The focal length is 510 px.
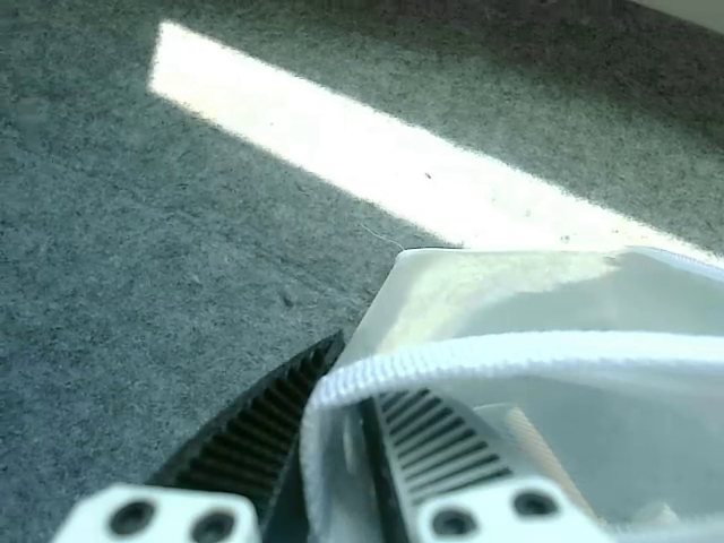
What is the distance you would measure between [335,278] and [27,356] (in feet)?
0.546

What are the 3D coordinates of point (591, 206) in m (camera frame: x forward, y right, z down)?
(0.312, 0.140, -0.039)

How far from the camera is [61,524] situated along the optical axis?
24.1 centimetres

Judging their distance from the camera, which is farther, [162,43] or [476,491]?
[162,43]

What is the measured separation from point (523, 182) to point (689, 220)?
102 mm

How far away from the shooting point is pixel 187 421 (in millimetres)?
260

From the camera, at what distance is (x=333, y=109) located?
333 mm

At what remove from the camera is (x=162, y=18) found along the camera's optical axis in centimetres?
35.6

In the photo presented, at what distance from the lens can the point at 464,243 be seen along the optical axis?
0.300 m

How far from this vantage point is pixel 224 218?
301 millimetres

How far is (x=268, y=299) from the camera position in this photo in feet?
0.933

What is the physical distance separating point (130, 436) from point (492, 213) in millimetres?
233

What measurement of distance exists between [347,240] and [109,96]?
7.21 inches

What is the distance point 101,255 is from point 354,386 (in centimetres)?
23.9

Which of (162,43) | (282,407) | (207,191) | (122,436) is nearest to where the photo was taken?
(282,407)

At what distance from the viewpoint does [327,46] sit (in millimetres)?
351

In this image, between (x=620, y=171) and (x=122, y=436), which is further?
(x=620, y=171)

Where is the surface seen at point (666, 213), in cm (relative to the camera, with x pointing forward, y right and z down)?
(31.3, 18.6, -3.5)

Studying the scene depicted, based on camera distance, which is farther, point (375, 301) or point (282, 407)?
point (375, 301)

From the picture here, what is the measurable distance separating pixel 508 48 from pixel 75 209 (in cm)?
29.9

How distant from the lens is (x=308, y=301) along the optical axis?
28.4cm

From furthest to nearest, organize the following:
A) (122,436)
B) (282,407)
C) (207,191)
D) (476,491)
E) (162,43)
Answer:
(162,43), (207,191), (122,436), (282,407), (476,491)

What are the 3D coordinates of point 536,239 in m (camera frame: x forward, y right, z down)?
(0.303, 0.104, -0.018)
